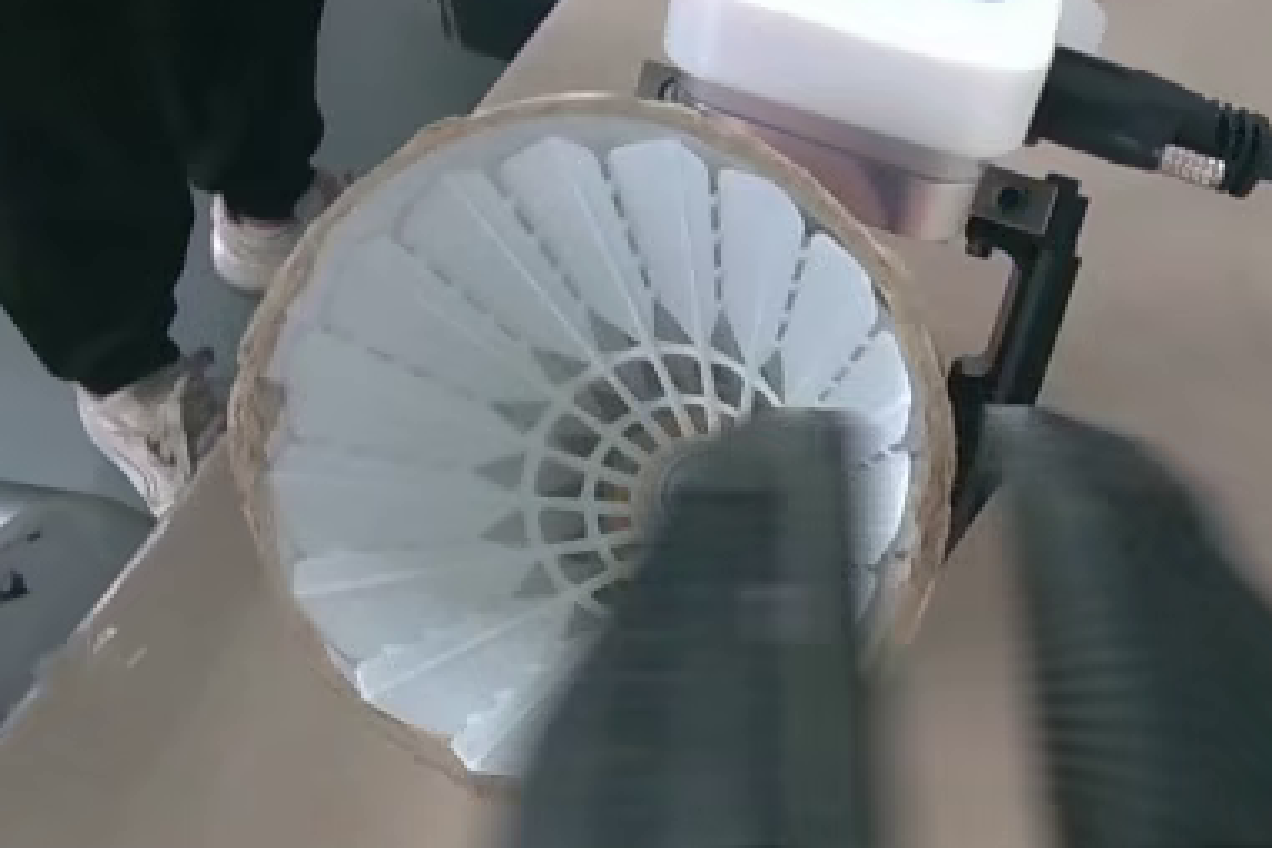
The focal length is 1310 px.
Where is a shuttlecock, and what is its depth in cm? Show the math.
Pixel: (592, 282)
Opposite edges: (254, 528), (899, 297)
Span in the image = √((899 − 254)² + (528 − 297)²) = 685 px
Physical span ≈ 7.1 cm
Distance from the camera = focal length × physical span / span in the image = 1310 × 7.1 / 685 = 13.6 cm
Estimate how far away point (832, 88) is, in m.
0.162
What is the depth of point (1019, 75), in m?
0.157
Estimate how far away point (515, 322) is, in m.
0.150
